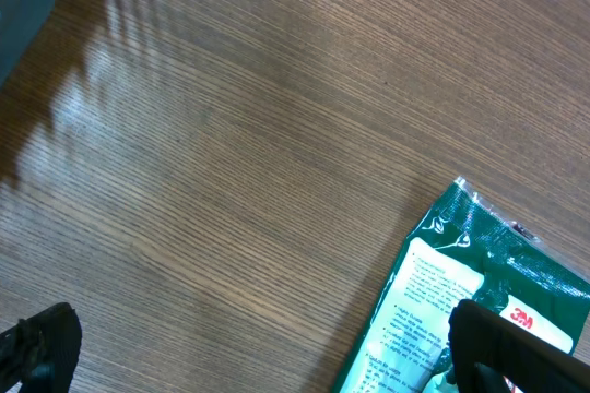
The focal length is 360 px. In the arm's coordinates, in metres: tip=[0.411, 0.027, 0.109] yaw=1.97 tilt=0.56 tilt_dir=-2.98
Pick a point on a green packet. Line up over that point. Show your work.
Green packet: at (472, 257)
Going straight down, the gripper lands at: (234, 269)
Offset right in the image ~ 0.154 m
Offset up in the image ~ 0.009 m
Image right, in the arm's axes = (cos(yaw), sin(yaw)) = (cos(1.97), sin(1.97)) = (-0.389, 0.921)
Image up, in the arm's axes = (-sin(yaw), cos(yaw)) = (-0.921, -0.389)
Move = offset right * image right + offset up * image up = 0.154 * (-0.389, 0.921) + 0.009 * (-0.921, -0.389) = (-0.068, 0.138) m
Goal = tip + move = (0.411, 0.027) + (-0.068, 0.138) = (0.343, 0.165) m
Length of the move = sqrt((-0.068)**2 + 0.138**2) = 0.154 m
Lined up before moving (within 0.02 m)? 0.154 >= 0.02, so no
